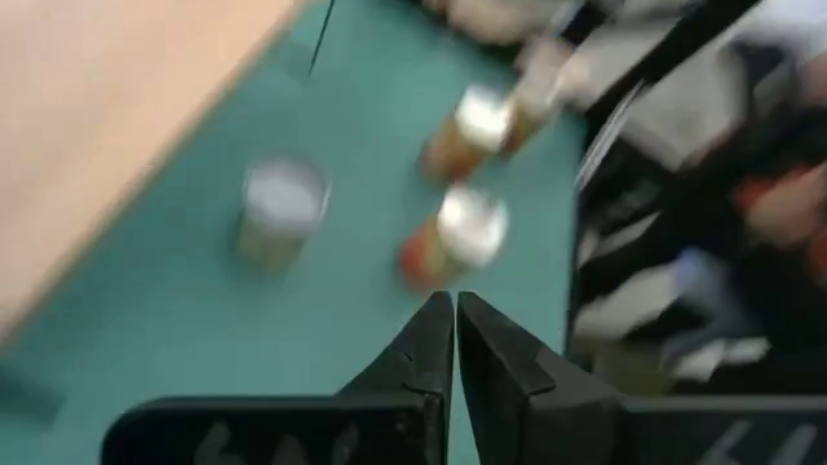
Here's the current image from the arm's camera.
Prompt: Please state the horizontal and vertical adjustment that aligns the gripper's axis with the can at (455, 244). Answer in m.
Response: Right by 0.021 m / down by 0.072 m.

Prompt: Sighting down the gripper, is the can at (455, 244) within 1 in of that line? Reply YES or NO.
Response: NO.

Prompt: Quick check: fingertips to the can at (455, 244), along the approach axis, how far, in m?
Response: ~0.233 m.

